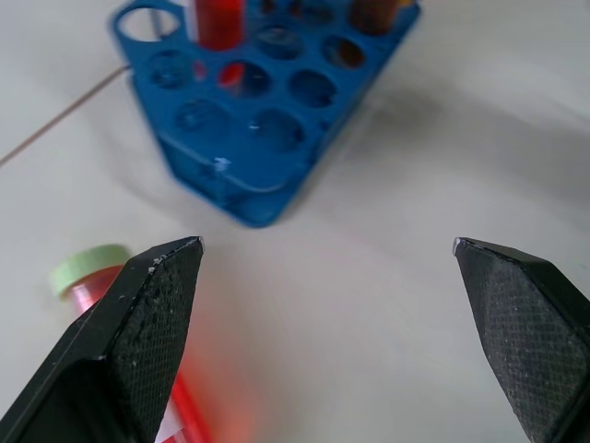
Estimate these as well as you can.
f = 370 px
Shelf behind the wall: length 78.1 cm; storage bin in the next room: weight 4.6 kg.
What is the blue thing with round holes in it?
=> A tube rack.
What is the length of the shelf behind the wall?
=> 78.1 cm
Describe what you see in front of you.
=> A blue plastic rack with round holes holding a few tubes stands on a pale surface, and a red tube with a light green cap lies nearby between two black gripper fingers.
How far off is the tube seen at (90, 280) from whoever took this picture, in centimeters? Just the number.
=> 15.4
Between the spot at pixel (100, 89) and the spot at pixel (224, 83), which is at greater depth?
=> spot at pixel (100, 89)
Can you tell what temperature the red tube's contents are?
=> No, I can't tell from a photo.
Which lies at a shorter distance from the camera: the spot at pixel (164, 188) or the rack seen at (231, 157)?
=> rack seen at (231, 157)
